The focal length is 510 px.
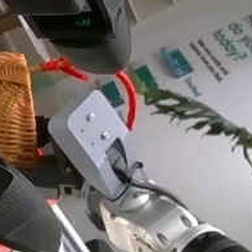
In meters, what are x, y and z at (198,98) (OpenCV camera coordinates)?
(0.491, -0.200, 3.664)

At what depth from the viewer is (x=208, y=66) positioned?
3.816m

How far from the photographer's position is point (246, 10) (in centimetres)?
405.4

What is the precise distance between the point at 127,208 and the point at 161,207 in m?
0.030

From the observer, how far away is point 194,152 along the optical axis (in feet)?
11.141

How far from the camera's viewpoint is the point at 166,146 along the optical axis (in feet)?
11.461

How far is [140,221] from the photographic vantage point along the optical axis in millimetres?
478

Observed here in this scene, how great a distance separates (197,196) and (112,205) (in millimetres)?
2767

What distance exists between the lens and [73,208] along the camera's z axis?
3.402m

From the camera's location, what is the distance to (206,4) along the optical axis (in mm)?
4253

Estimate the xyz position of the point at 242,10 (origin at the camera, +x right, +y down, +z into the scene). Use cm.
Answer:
(89.4, -90.0, 406.4)

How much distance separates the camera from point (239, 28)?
3951mm

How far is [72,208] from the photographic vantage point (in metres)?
3.404

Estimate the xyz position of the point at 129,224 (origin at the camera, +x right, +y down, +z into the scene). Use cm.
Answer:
(0.1, 8.7, 48.2)
